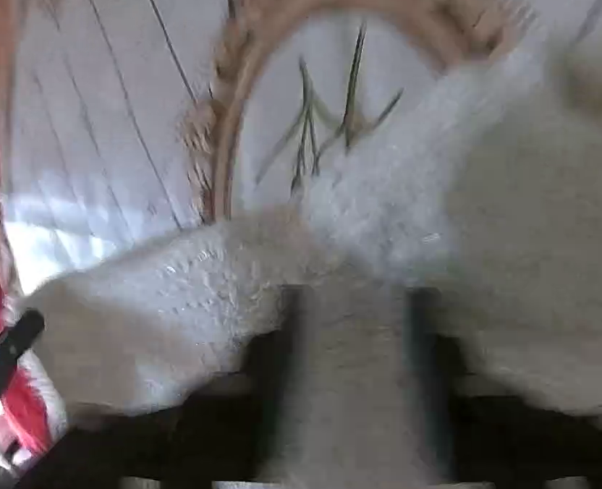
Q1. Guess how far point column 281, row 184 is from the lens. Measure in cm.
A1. It's roughly 26.7cm from the lens.

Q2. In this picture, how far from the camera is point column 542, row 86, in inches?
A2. About 6.3in from the camera.

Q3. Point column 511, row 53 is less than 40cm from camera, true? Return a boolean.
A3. true

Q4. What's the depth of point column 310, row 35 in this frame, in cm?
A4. 22.7cm or so.

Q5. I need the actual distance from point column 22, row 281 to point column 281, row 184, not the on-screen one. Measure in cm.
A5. Straight line: 51.9cm.

